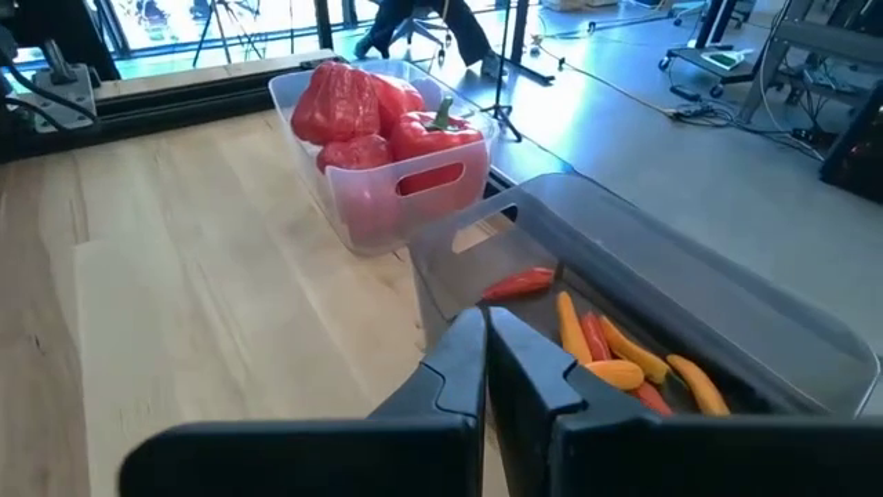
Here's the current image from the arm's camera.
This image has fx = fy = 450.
From the lens, the red bell pepper at (335, 116) is about 35.5 centimeters away.
The estimated width of the red bell pepper at (335, 116) is 6.4 centimeters.
